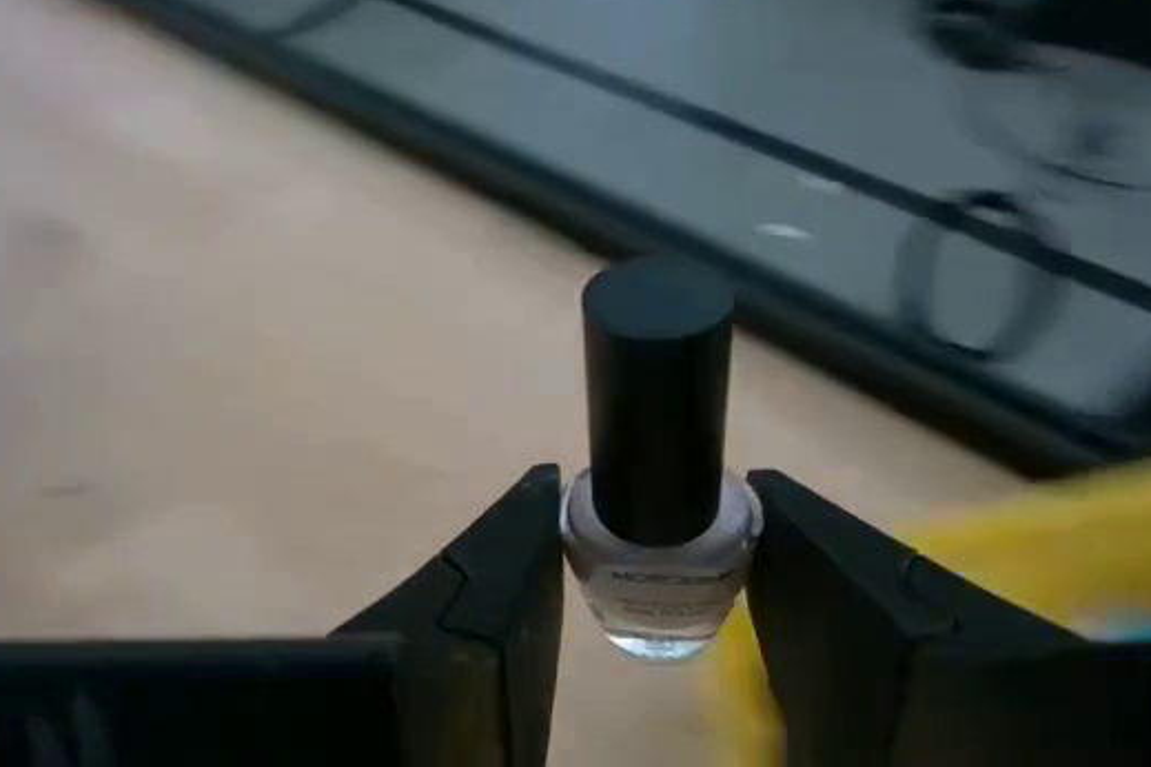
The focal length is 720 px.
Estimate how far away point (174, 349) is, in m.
0.271
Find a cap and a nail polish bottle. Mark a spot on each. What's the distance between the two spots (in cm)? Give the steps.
Cap: at (655, 300), depth ≈ 7.6 cm
Nail polish bottle: at (659, 513), depth ≈ 8.3 cm
Difference across the image ≈ 2.4 cm
Depth difference = 8.3 - 7.6 = 0.7 cm
Straight-line distance = sqrt(difference across the image^2 + depth difference^2) = sqrt(2.4^2 + 0.7^2) = 2.5 cm
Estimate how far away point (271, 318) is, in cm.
27.8
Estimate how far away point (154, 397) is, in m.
0.258
